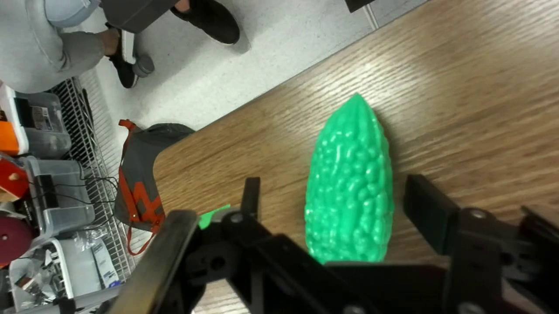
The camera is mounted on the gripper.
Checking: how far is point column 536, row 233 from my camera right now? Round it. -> Roughly 4 inches.
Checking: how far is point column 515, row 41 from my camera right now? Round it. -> Roughly 6 inches.
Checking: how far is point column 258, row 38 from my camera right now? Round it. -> Roughly 40 inches.
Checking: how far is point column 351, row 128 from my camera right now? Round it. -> Roughly 6 inches.
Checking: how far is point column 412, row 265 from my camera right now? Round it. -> Roughly 4 inches.
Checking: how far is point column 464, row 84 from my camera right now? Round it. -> Roughly 6 inches.
